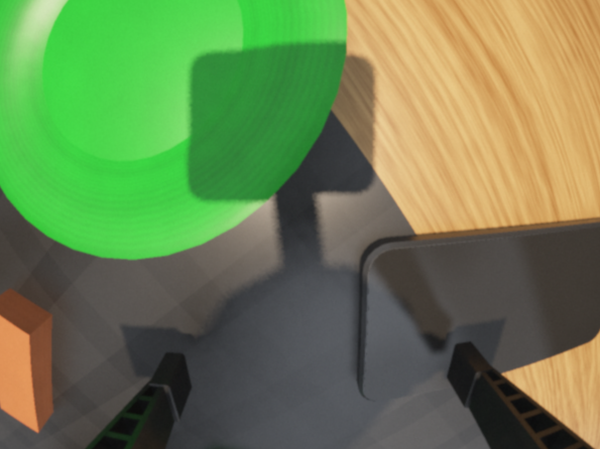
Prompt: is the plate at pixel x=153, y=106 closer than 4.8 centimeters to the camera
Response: no

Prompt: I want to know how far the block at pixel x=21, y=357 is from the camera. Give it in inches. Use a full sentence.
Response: The block at pixel x=21, y=357 lies at roughly 4.1 inches from the camera.

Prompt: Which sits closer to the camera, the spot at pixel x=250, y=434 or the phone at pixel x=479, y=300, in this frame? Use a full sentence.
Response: When the spot at pixel x=250, y=434 and the phone at pixel x=479, y=300 are compared by distance to the camera, the closer is the phone at pixel x=479, y=300.

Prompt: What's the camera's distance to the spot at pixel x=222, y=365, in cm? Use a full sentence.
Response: In this image, the depth of the spot at pixel x=222, y=365 is roughly 12.9 centimeters.

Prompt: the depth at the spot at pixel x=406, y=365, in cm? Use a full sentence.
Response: The spot at pixel x=406, y=365 lies at roughly 12.4 centimeters from the camera.

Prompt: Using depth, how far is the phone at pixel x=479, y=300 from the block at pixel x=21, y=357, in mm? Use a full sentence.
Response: In the real scene, the phone at pixel x=479, y=300 and the block at pixel x=21, y=357 are separated by 203 millimeters, point to point.

